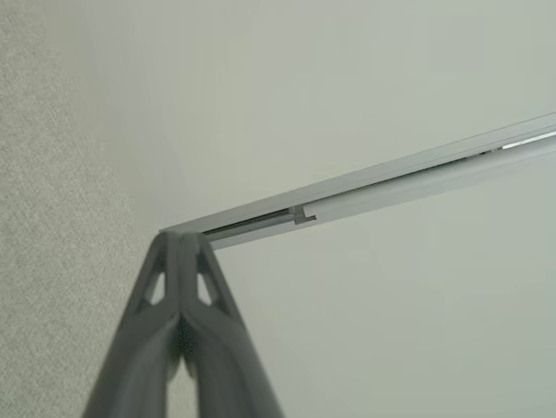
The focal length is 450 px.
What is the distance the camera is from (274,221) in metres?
0.780

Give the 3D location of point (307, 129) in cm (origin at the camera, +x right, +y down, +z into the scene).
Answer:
(4.2, -12.0, 69.6)

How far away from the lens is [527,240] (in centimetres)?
70.0

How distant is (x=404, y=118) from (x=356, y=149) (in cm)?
7.9

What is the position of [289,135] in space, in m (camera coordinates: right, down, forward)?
(0.015, -0.111, 0.698)

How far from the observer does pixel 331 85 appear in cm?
66.9

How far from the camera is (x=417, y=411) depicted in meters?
0.779

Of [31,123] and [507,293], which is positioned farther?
[507,293]

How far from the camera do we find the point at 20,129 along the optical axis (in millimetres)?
241

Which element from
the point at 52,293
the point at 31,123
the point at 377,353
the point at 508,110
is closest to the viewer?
the point at 52,293

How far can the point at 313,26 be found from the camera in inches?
24.81

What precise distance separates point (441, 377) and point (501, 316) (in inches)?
5.24

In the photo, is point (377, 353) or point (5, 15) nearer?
point (5, 15)

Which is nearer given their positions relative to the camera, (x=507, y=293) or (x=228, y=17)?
(x=228, y=17)

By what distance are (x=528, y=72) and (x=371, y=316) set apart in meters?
0.416

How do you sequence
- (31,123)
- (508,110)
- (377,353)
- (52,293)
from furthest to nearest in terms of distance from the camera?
(377,353)
(508,110)
(31,123)
(52,293)

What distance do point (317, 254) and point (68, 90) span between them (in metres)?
0.549

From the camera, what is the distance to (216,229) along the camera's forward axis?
2.532 ft

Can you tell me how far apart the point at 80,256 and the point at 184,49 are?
0.449 meters

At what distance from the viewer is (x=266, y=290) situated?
32.05 inches

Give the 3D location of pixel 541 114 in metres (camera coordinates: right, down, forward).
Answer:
(0.363, -0.132, 0.697)

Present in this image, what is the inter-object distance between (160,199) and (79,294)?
49.3 cm

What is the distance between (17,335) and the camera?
191 millimetres
